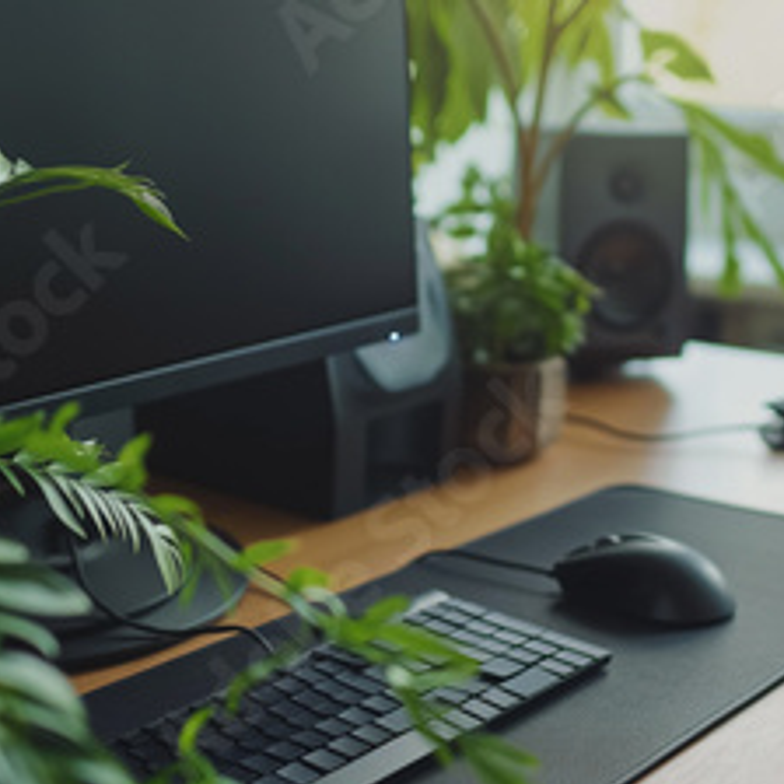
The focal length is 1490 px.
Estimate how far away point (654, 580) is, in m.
0.923
